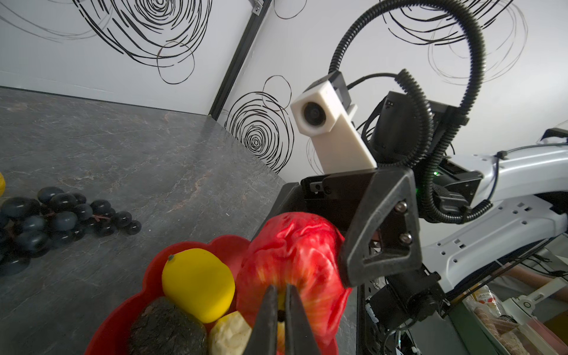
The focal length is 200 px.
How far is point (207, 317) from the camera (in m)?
0.200
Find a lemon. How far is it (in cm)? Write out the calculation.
Pixel: (198, 284)
Endpoints: (168, 260), (230, 305)
Apparent span = sqrt((230 - 168)**2 + (305 - 260)**2) = 77 px
True span ~ 8.0 cm
Depth = focal length * true span / apparent span = 200 * 8.0 / 77 = 20.8 cm
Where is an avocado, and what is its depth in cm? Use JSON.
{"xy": [167, 331], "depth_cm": 15.8}
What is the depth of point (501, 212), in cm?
33.2
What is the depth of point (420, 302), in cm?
34.7
